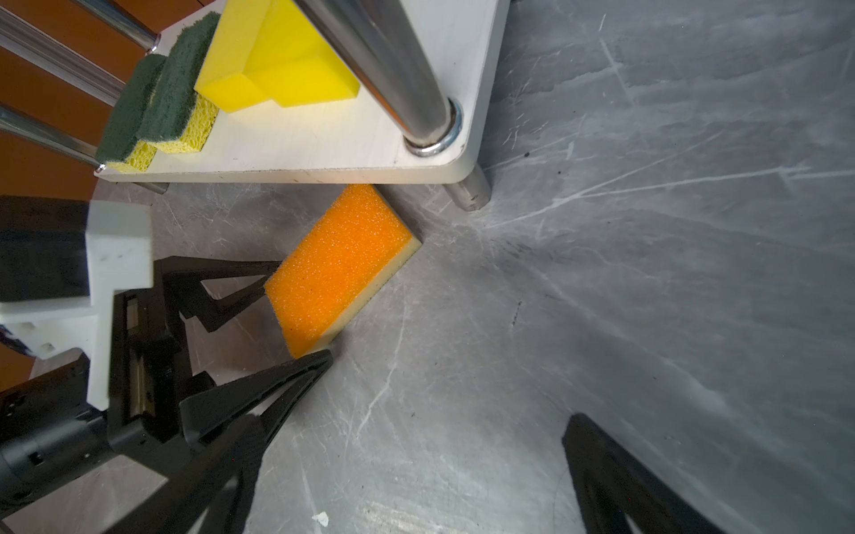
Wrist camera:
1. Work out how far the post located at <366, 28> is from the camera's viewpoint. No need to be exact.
roughly 9 cm
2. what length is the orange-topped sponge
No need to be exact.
roughly 11 cm
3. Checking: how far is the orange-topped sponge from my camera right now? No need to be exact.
roughly 21 cm
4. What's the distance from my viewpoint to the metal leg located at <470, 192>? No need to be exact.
roughly 18 cm
